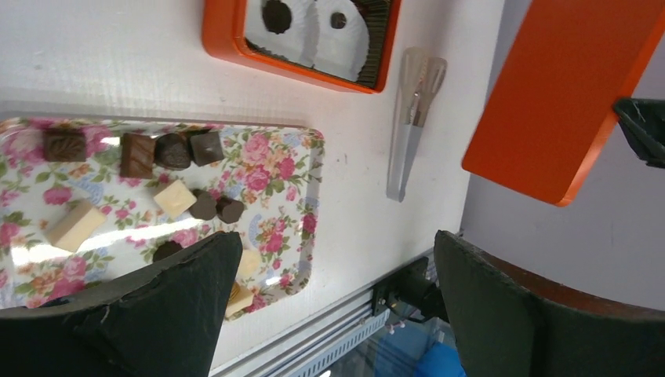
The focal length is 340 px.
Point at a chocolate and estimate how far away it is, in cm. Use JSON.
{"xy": [63, 140], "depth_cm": 22.5}
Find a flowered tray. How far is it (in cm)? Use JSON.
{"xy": [267, 174], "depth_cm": 37.7}
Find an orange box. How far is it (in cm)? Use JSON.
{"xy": [225, 43], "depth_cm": 26.9}
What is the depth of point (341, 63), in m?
0.409
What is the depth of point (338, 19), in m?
0.384
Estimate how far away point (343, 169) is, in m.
0.477
